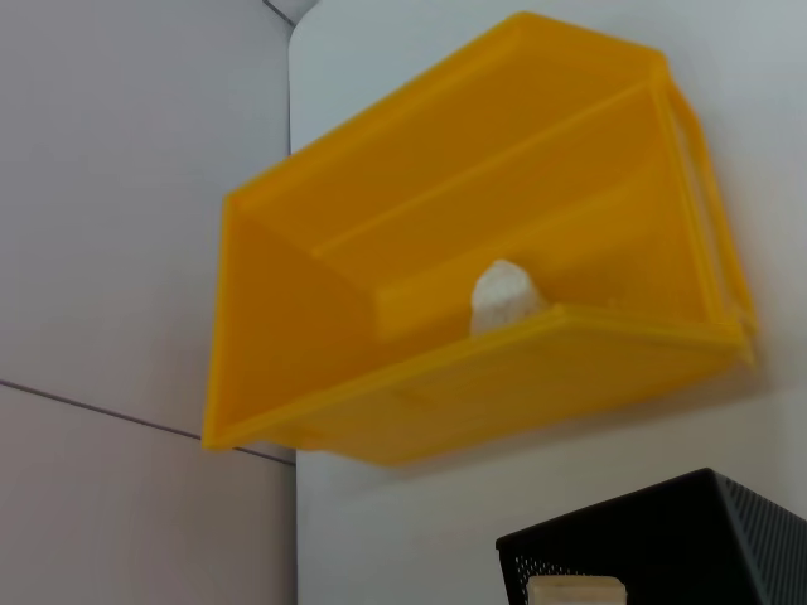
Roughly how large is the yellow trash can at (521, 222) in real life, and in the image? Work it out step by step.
Actual span ≈ 22.7 cm
Edges: (217, 304), (712, 172)
Span in pixels = √((712 − 217)² + (304 − 172)²) = 512 px
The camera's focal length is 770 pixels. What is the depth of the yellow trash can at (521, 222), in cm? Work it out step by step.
Depth = focal length × actual span / span in pixels = 770 × 22.7 / 512 = 34.1 cm
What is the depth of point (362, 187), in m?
0.377
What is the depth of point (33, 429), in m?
0.360
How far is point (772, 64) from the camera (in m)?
0.357
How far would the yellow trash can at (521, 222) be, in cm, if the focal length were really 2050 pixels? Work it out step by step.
Depth = focal length × actual span / span in pixels = 2050 × 22.7 / 512 = 90.9 cm
